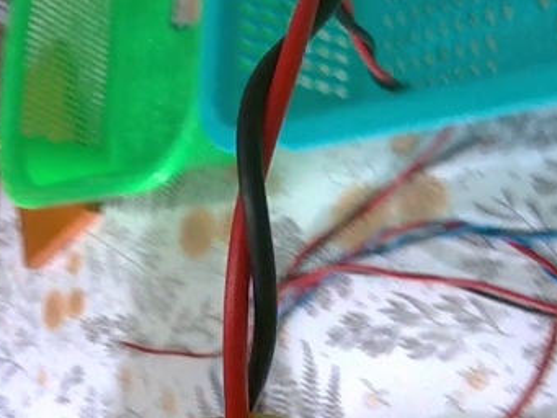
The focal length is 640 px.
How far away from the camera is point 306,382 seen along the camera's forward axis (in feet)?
1.303

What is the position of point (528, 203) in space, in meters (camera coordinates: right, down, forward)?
(0.122, -0.003, 0.323)

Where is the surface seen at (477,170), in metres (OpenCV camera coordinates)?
(0.104, -0.020, 0.343)

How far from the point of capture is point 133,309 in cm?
52.5

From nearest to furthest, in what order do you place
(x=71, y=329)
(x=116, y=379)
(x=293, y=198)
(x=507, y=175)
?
1. (x=507, y=175)
2. (x=293, y=198)
3. (x=116, y=379)
4. (x=71, y=329)

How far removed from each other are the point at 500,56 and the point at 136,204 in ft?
1.051

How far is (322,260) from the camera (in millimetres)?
401

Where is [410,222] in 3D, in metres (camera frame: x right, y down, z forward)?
(0.073, 0.008, 0.365)

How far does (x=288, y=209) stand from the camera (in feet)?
1.398

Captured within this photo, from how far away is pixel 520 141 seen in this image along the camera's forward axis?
13.02 inches

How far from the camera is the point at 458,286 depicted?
13.44 inches

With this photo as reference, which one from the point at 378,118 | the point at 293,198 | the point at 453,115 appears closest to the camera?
the point at 453,115

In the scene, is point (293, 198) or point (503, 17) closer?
point (503, 17)

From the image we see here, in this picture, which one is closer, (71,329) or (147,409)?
(147,409)

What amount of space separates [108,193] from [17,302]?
0.329 m

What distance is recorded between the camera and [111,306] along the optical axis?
545 mm

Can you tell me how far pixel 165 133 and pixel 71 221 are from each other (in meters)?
0.135

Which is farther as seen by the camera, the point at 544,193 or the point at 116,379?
the point at 116,379

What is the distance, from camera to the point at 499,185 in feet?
1.098

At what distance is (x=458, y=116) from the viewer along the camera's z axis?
23.8cm

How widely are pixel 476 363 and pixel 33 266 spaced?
0.455m

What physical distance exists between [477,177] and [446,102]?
0.369 ft

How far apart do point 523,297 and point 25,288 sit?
20.12 inches
